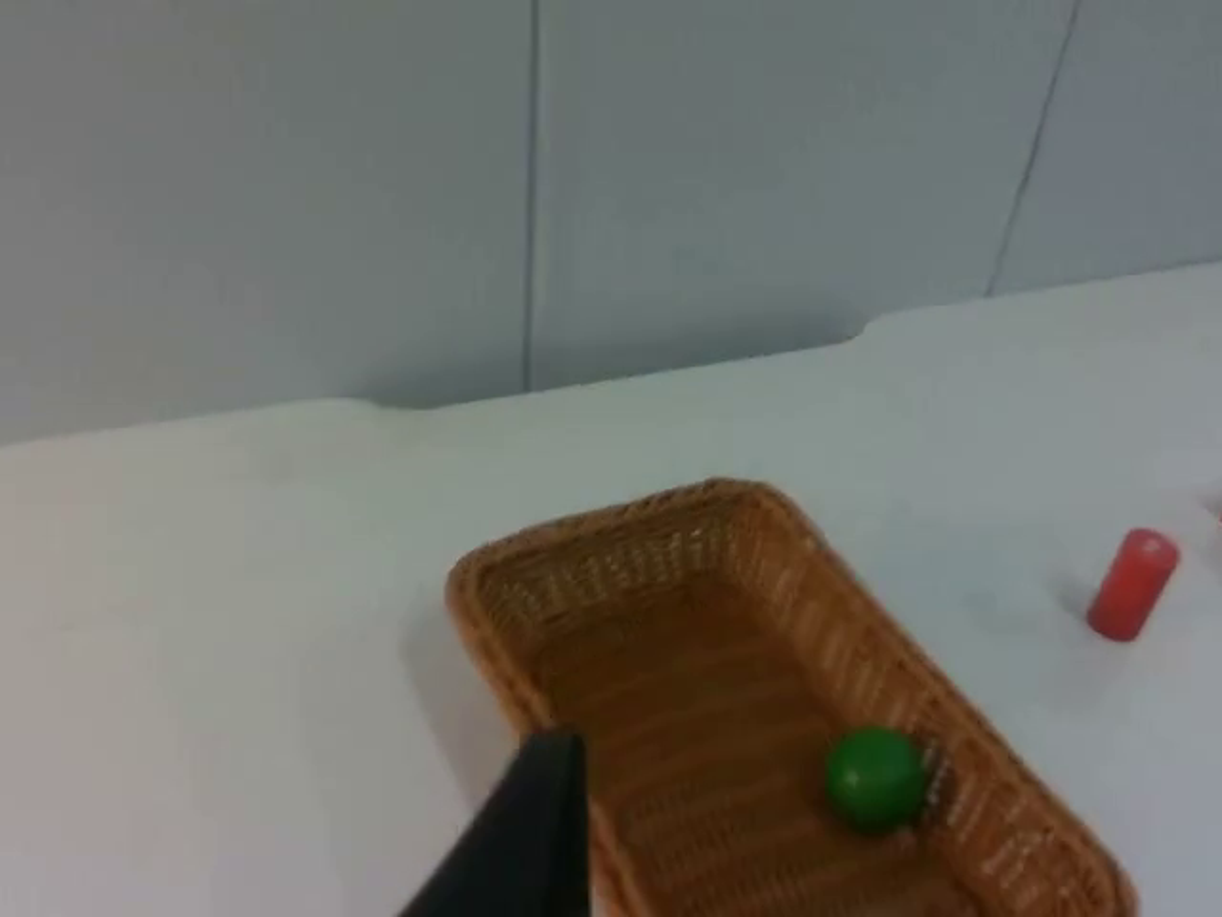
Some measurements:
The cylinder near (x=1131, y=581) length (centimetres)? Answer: About 6.8 cm.
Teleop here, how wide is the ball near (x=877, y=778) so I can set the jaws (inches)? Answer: About 1.8 in.
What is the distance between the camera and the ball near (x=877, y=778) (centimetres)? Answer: About 51.0 cm.
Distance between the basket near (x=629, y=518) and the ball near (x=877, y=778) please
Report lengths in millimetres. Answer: About 187 mm.
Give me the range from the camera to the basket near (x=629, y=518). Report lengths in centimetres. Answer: About 61.8 cm.
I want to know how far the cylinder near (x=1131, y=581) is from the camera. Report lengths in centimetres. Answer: About 64.0 cm.
